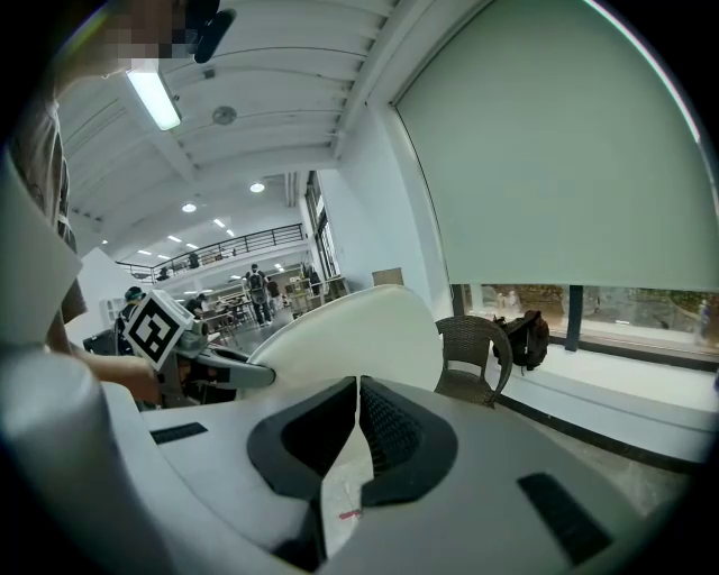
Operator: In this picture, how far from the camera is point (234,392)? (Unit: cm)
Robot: 17.8cm
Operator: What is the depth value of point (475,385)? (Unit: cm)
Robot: 73.5cm
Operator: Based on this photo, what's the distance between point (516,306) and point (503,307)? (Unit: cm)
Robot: 12.1cm
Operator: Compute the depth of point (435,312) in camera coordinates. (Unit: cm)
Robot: 132.4cm
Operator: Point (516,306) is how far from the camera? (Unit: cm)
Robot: 115.3cm
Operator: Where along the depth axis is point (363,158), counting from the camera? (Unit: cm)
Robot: 158.3cm
